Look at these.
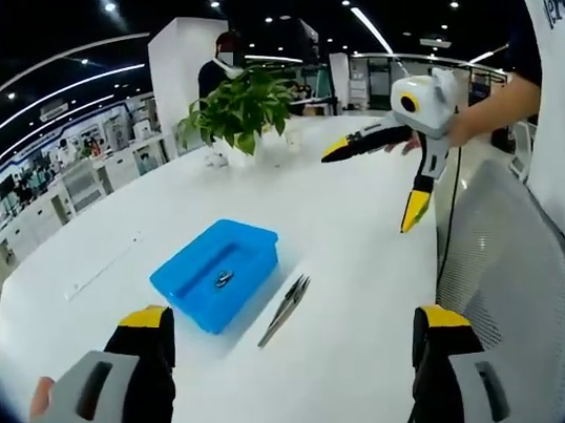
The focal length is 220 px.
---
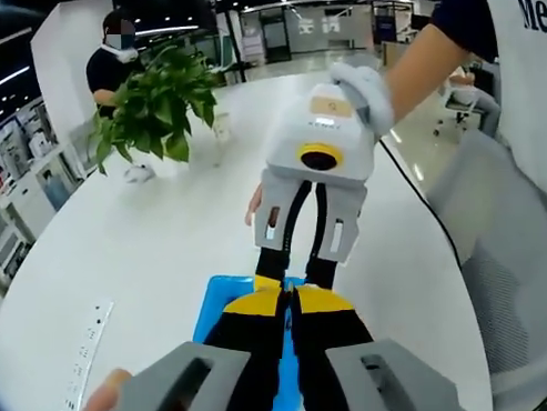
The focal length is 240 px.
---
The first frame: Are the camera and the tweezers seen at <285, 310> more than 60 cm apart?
no
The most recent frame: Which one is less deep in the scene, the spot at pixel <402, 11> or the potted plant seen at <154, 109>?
the potted plant seen at <154, 109>
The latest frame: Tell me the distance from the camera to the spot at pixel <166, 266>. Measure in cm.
38.8 cm
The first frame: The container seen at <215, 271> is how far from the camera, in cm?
33.6 cm
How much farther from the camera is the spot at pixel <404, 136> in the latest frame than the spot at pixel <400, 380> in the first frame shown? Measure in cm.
184.9 cm
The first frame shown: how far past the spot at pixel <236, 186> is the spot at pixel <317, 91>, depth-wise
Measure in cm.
96.8 cm
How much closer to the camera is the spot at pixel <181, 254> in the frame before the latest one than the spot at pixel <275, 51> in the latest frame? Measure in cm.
503.0 cm
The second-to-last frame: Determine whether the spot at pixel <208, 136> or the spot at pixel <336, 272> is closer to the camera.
the spot at pixel <336, 272>
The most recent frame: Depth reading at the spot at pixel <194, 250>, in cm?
40.7 cm
